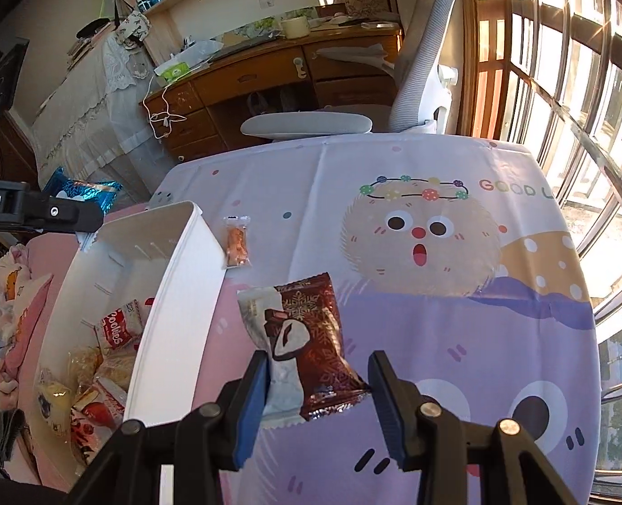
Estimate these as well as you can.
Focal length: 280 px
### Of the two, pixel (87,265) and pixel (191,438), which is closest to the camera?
pixel (191,438)

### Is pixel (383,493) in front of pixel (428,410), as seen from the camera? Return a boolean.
false

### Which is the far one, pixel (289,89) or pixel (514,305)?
pixel (289,89)

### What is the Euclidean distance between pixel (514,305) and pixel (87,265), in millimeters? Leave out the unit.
533

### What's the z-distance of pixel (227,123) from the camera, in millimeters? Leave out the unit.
1218

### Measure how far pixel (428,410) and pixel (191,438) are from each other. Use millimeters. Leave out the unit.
71

